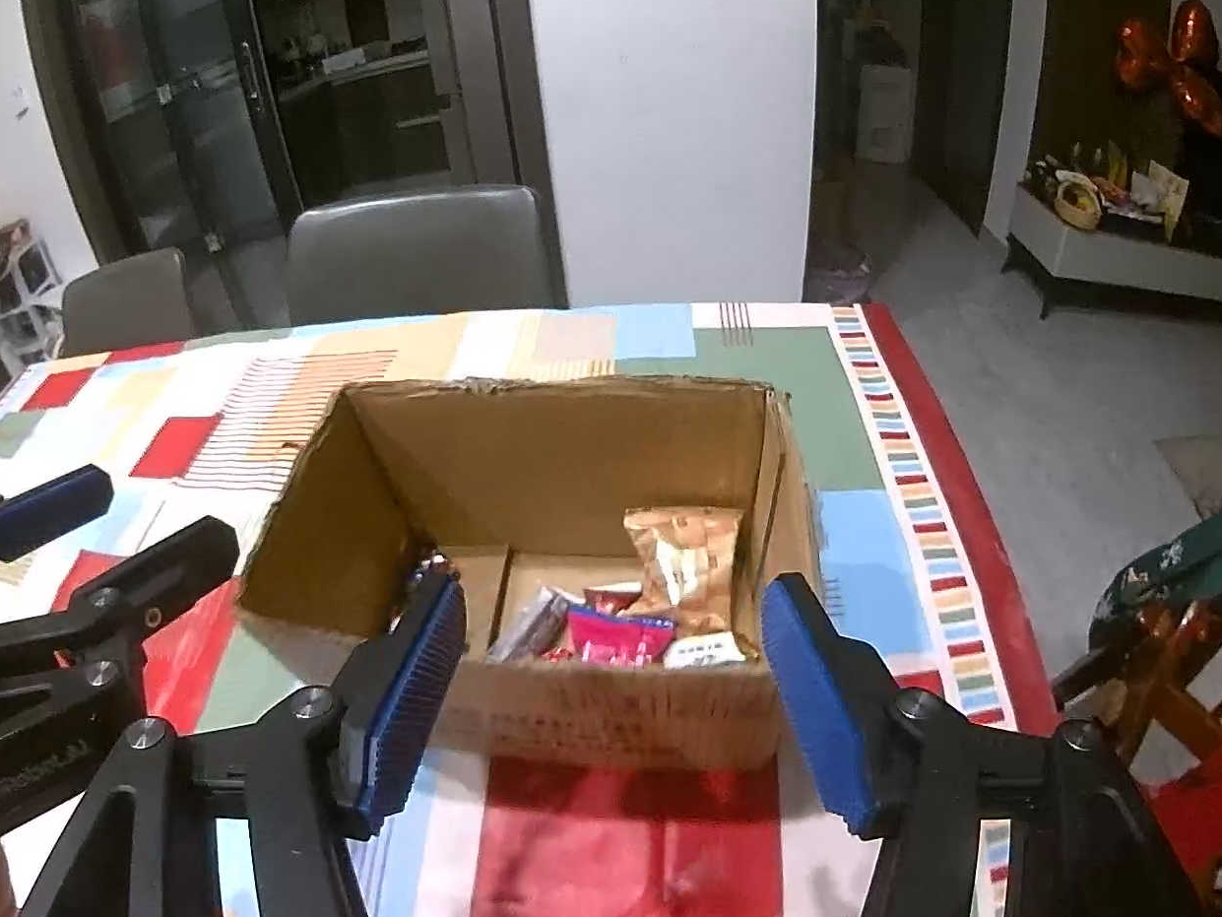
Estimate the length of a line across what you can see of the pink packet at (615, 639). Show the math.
Real size ≈ 5.7 cm
Edge pixels: (565, 630), (667, 649)
Apparent size = sqrt((667 - 565)^2 + (649 - 630)^2) = 104 px
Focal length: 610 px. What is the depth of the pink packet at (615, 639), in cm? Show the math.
Distance = focal length * real size / apparent size = 610 * 5.7 / 104 = 33.4 cm
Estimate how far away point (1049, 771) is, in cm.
6.3
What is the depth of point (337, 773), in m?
0.07
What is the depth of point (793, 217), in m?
1.31
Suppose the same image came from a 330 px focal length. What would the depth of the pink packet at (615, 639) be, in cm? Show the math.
Distance = focal length * real size / apparent size = 330 * 5.7 / 104 = 18.1 cm
